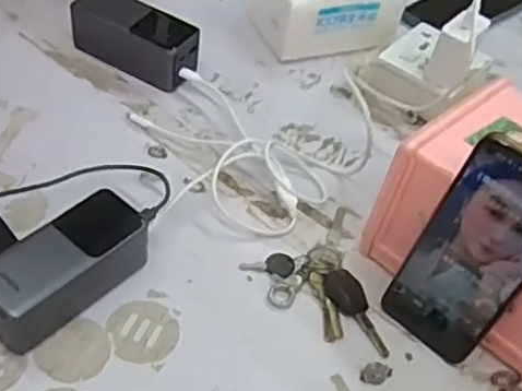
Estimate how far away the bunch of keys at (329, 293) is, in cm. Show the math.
Edges: (280, 252), (383, 358)
Actual size: about 11.7 cm
Size in the image = sqrt((383 - 280)^2 + (358 - 252)^2) = 148 px
Focal length: about 640 px
Depth = focal length * actual size / size in the image = 640 * 11.7 / 148 = 50.6 cm
